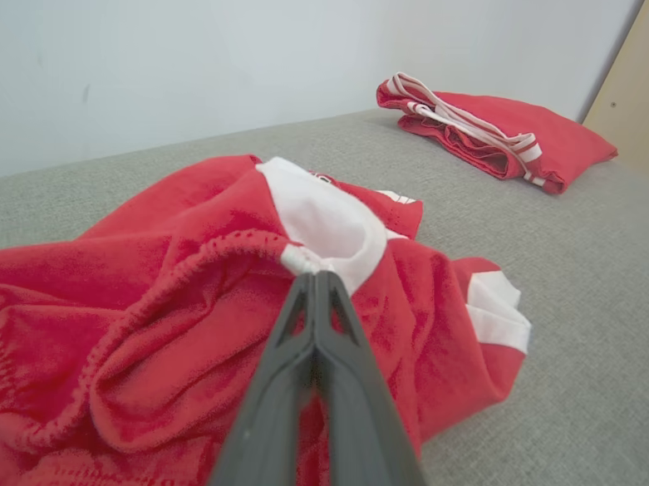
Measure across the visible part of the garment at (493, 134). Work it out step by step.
Physical size ≈ 21.0 cm
Edge pixels: (377, 101), (593, 164)
Size in pixels = √((593 − 377)² + (164 − 101)²) = 225 px
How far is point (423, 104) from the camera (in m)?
0.379
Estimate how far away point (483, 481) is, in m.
0.147
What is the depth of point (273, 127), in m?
0.362
